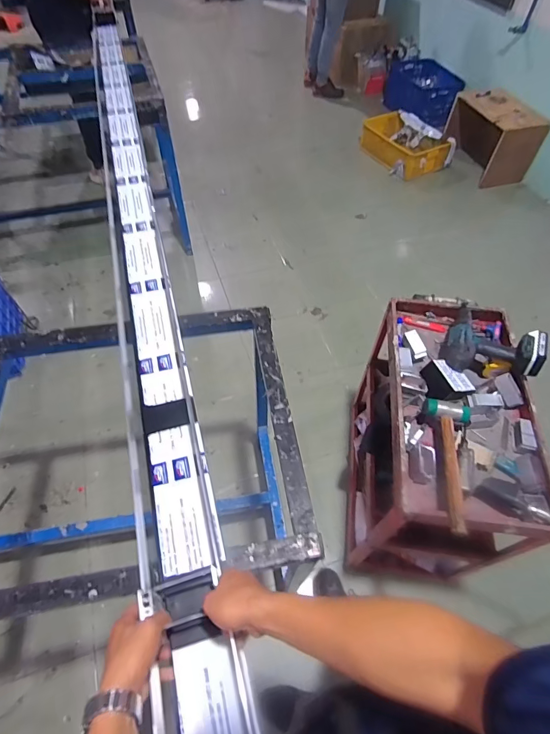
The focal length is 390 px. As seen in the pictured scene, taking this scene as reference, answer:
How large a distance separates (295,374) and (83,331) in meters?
1.090

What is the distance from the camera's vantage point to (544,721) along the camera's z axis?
219mm

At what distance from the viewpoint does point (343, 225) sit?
7.979 feet

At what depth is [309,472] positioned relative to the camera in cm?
161.2

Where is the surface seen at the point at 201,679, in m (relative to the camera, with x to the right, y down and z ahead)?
(-0.103, 0.439, 0.520)

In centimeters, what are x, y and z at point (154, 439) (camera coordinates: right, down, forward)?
(-23.0, 14.0, 73.6)

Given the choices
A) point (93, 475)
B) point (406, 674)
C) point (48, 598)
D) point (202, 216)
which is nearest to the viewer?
point (406, 674)

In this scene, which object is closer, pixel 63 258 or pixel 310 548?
pixel 310 548

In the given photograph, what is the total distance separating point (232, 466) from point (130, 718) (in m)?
1.222

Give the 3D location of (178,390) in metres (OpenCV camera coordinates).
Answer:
(-0.201, 0.050, 0.806)

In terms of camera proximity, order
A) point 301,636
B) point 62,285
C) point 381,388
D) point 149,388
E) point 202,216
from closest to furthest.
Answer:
1. point 301,636
2. point 149,388
3. point 381,388
4. point 62,285
5. point 202,216

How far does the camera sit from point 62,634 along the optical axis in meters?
1.264

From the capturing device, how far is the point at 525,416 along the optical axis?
991mm

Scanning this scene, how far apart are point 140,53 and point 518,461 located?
2668mm

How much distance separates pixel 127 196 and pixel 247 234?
4.386 ft

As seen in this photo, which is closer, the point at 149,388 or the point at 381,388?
the point at 149,388

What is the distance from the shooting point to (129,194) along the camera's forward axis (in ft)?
4.021

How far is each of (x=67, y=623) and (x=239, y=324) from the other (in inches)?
46.60

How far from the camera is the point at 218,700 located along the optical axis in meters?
0.510

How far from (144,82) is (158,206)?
806 mm

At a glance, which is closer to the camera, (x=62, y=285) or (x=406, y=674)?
(x=406, y=674)

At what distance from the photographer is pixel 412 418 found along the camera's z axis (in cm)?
101.8

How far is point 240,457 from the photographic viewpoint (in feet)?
5.332
